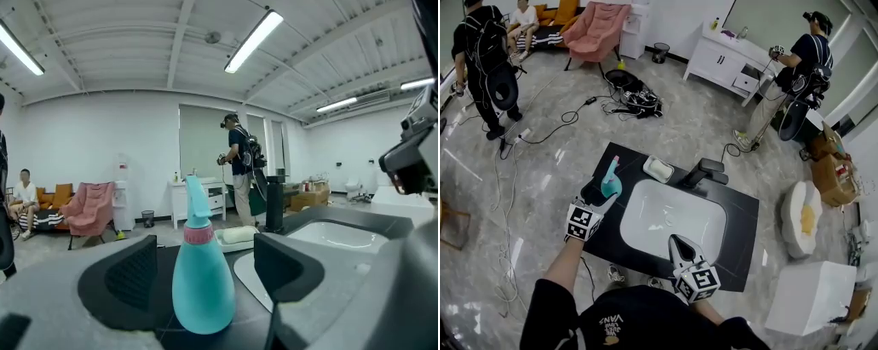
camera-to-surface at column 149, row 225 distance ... 2.02 m
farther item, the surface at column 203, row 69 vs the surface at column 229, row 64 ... the surface at column 203, row 69
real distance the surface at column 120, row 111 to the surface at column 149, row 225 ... 2.32 m
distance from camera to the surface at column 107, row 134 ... 1.90 m
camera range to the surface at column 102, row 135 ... 1.85 m
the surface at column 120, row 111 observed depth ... 1.99 m
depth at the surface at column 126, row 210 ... 1.78 m
